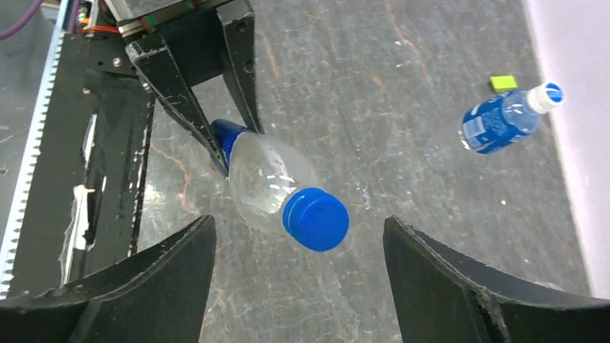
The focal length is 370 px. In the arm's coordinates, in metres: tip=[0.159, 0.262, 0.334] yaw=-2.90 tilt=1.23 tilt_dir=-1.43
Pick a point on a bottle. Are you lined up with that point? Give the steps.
Bottle: pixel (283, 204)
Going straight down, the gripper lands at: (223, 277)
Offset right in the picture ≈ 0.006 m
Offset up in the picture ≈ 0.022 m
Picture right, in the arm's axes = (cos(yaw), sin(yaw)) = (cos(-2.90), sin(-2.90)) = (-0.971, -0.239)
Picture up, in the arm's axes = (-sin(yaw), cos(yaw)) = (0.239, -0.971)
Move = offset right × picture right + offset up × picture up = 0.006 × (-0.971, -0.239) + 0.022 × (0.239, -0.971) = (-0.001, -0.023) m
New position = tip + move = (0.159, 0.262) + (-0.001, -0.023) = (0.158, 0.239) m
Length of the move = √((-0.001)² + (-0.023)²) = 0.023 m
Lined up (within 0.02 m)? 0.023 ≥ 0.02, so no
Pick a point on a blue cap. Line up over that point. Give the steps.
Blue cap: pixel (316, 221)
Going straight down, the gripper lands at: (223, 277)
Offset right in the picture ≈ 0.017 m
Offset up in the picture ≈ 0.007 m
Picture right, in the arm's axes = (cos(yaw), sin(yaw)) = (cos(-2.90), sin(-2.90)) = (-0.971, -0.239)
Picture up, in the arm's axes = (-sin(yaw), cos(yaw)) = (0.239, -0.971)
Move = offset right × picture right + offset up × picture up = 0.017 × (-0.971, -0.239) + 0.007 × (0.239, -0.971) = (-0.015, -0.011) m
New position = tip + move = (0.159, 0.262) + (-0.015, -0.011) = (0.144, 0.251) m
Length of the move = √((-0.015)² + (-0.011)²) = 0.019 m
Lined up already (within 0.02 m)? 0.019 < 0.02, so yes
